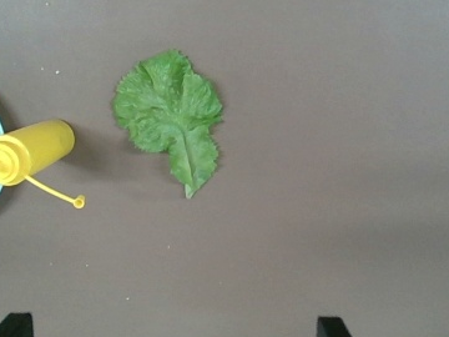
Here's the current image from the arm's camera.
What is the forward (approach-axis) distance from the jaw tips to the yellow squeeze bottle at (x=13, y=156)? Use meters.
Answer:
0.271
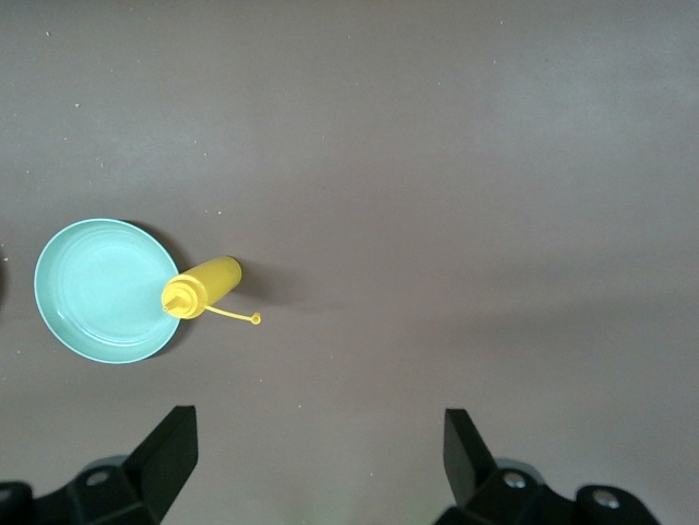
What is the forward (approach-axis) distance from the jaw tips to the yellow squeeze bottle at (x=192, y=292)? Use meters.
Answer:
0.264
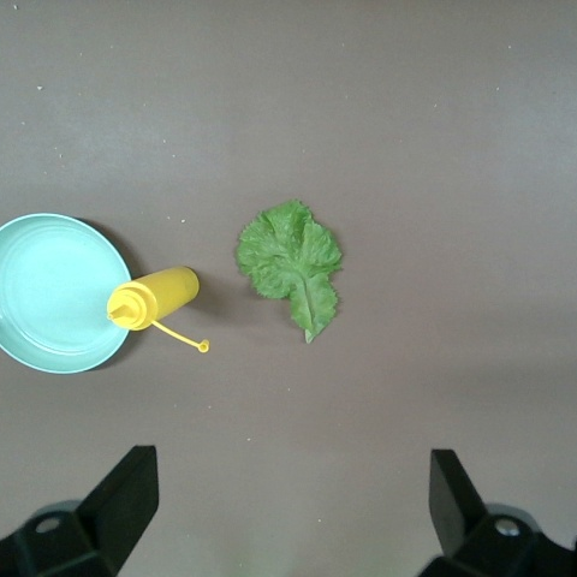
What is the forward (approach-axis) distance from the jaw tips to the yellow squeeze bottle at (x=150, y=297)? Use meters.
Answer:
0.281
